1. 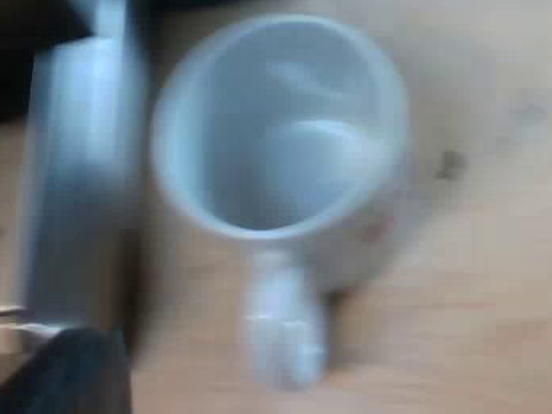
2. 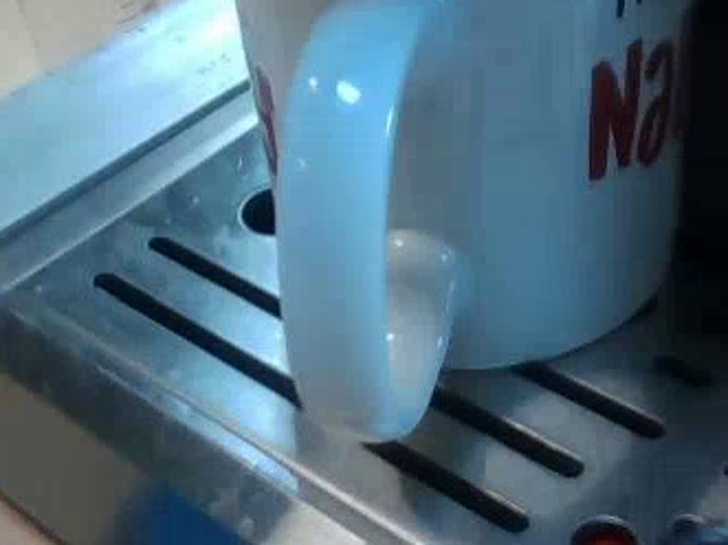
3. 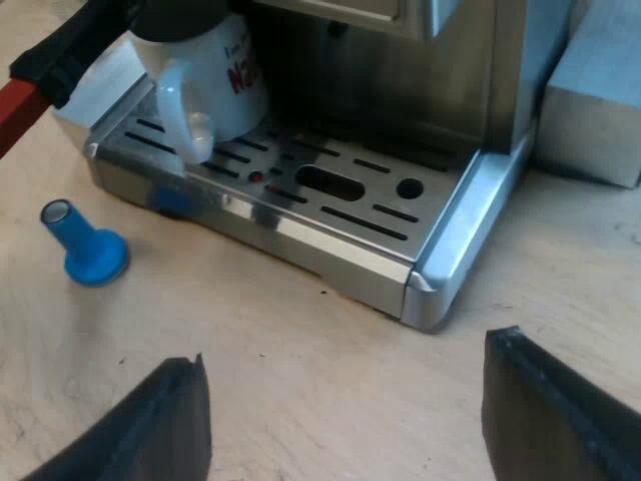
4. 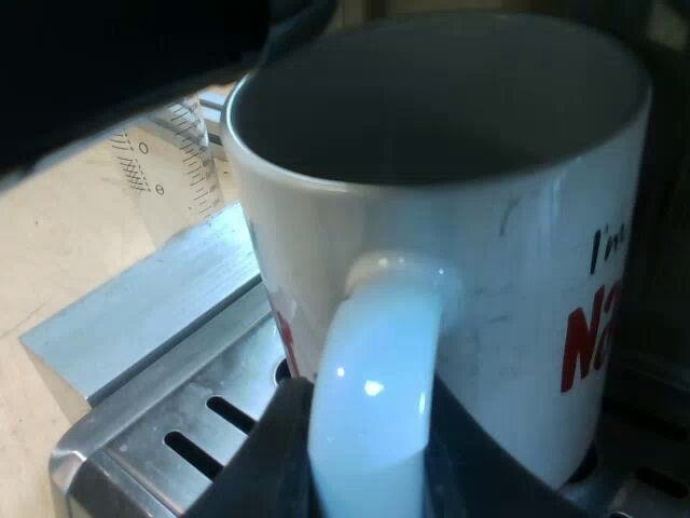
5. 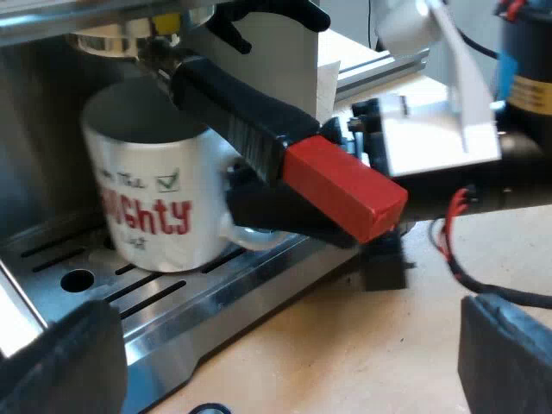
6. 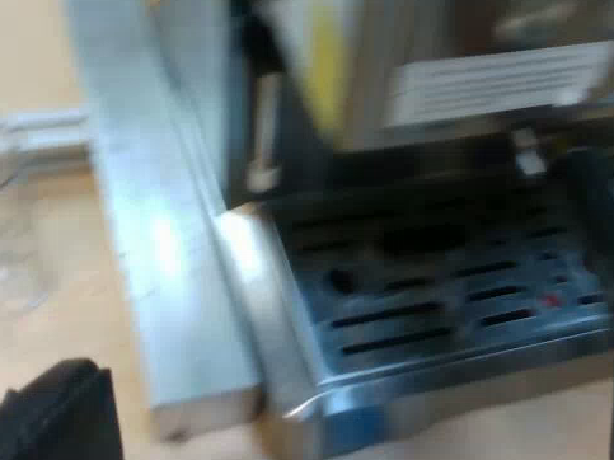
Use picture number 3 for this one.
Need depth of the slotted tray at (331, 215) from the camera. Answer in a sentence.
It's roughly 42.1 centimetres from the lens.
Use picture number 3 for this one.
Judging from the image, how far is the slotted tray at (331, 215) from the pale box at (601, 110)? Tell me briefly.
About 19.5 centimetres, straight-line.
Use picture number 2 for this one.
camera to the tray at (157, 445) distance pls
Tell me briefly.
Approximately 25.0 centimetres.
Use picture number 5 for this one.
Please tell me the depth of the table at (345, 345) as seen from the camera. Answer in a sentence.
The depth is 37.1 centimetres.
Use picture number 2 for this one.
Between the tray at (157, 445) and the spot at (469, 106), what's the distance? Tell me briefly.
Estimated: 8.8 centimetres.
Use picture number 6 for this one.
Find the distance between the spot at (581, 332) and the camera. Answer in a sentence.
The spot at (581, 332) sits about 40.2 centimetres away.
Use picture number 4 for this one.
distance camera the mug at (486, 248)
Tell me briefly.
Maybe 10.5 centimetres.
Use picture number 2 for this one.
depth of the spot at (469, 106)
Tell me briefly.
About 21.5 centimetres from the camera.
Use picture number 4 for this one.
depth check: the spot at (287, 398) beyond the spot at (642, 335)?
No
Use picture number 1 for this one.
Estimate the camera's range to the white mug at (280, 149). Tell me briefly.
Estimated at 41.2 centimetres.
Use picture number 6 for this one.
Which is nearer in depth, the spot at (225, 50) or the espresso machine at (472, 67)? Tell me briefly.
The espresso machine at (472, 67), it seems.
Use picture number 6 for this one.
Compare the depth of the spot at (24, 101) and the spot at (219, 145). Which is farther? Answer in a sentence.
The spot at (24, 101), it's more distant.
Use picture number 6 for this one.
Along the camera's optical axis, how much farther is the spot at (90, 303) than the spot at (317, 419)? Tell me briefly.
Around 7.5 centimetres, I think.
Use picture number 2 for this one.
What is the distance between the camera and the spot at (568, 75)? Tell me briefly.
21.6 centimetres, roughly.
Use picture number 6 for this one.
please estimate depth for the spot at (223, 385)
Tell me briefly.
Approximately 36.3 centimetres.
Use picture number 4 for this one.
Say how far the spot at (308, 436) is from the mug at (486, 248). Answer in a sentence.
It's about 4.1 centimetres.
